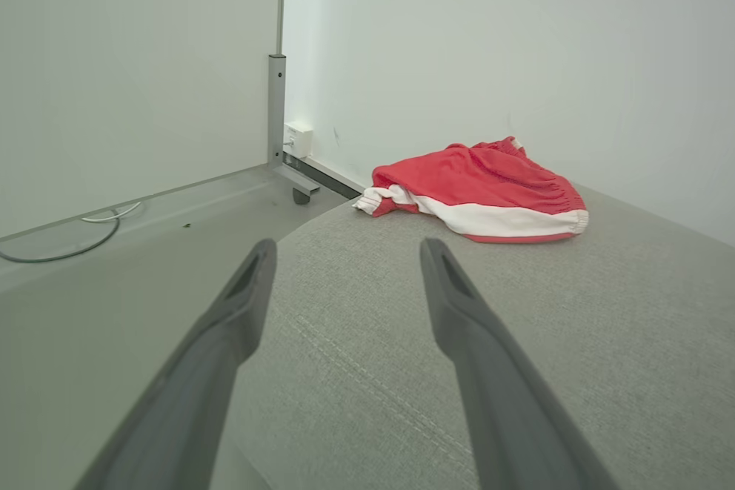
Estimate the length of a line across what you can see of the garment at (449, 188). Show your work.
Actual span: about 21.5 cm
Edges: (370, 187), (577, 191)
Span in pixels = sqrt((577 - 370)^2 + (191 - 187)^2) = 207 px
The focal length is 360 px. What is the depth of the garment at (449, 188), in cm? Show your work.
Depth = focal length * actual span / span in pixels = 360 * 21.5 / 207 = 37.4 cm
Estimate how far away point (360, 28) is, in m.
0.852
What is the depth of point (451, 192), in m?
0.384
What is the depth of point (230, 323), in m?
0.078
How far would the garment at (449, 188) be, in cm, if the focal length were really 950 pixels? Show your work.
Depth = focal length * actual span / span in pixels = 950 * 21.5 / 207 = 98.7 cm
